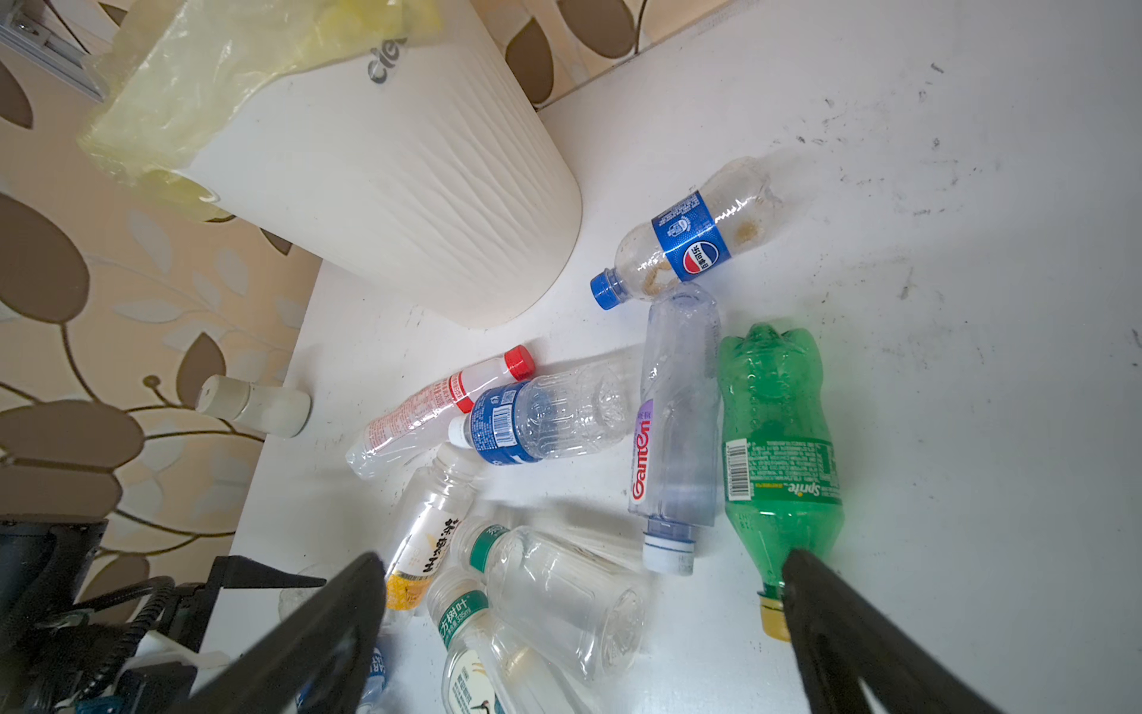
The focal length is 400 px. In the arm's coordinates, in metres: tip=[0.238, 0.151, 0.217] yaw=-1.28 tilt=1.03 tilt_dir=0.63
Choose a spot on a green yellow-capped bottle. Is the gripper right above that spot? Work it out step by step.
Green yellow-capped bottle: pixel (781, 445)
Going straight down, the gripper lands at: (740, 567)
Offset right in the picture ≈ 0.041 m
Offset up in the picture ≈ 0.054 m
Picture right, in the arm's axes = (cos(yaw), sin(yaw)) = (cos(-1.28), sin(-1.28)) = (0.287, -0.958)
Picture up, in the arm's axes = (-sin(yaw), cos(yaw)) = (0.958, 0.287)
Move = offset right × picture right + offset up × picture up = 0.041 × (0.287, -0.958) + 0.054 × (0.958, 0.287) = (0.063, -0.024) m
Target = tip + move = (0.238, 0.151) + (0.063, -0.024) = (0.301, 0.127) m
Distance to move = √(0.063² + (-0.024)²) = 0.067 m
Lined up (within 0.02 m)? 0.067 ≥ 0.02, so no
